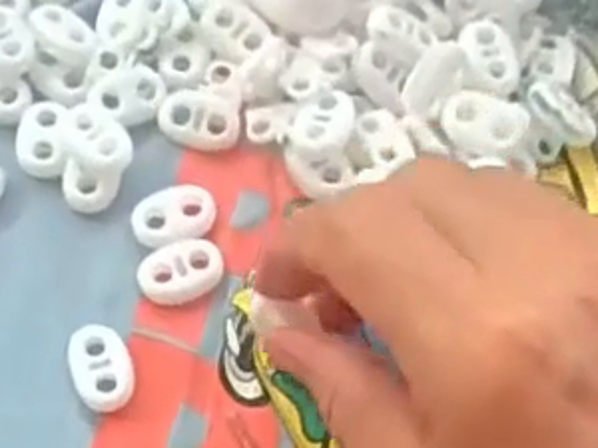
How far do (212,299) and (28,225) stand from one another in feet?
0.18

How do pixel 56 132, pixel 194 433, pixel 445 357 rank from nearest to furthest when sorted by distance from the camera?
1. pixel 445 357
2. pixel 194 433
3. pixel 56 132

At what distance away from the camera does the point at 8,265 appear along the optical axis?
29.1 cm

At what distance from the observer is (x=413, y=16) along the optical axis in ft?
1.06

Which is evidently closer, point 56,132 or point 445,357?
point 445,357

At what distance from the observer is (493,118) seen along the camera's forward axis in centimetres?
31.0

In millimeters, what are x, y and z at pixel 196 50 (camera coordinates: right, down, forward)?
(-29, -49, 322)

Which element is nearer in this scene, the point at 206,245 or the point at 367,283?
the point at 367,283

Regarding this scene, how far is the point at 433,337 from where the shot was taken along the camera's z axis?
0.21 metres

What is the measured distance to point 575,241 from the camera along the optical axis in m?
0.23

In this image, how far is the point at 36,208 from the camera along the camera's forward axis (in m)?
0.30

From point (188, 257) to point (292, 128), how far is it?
47mm

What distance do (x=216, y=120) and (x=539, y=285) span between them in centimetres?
12.3

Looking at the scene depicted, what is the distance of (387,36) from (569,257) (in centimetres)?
11.2

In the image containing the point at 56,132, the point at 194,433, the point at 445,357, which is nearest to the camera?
the point at 445,357

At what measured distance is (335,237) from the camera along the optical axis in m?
0.23

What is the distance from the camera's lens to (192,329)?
0.29 meters

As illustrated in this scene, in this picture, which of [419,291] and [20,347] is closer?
[419,291]

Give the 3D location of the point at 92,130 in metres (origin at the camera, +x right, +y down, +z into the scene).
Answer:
(-0.055, -0.025, 0.299)

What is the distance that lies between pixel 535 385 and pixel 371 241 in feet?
0.14

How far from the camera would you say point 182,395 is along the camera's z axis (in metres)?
0.28

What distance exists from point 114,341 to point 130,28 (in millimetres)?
92

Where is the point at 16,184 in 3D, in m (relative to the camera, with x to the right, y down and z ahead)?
(-0.077, -0.011, 0.301)
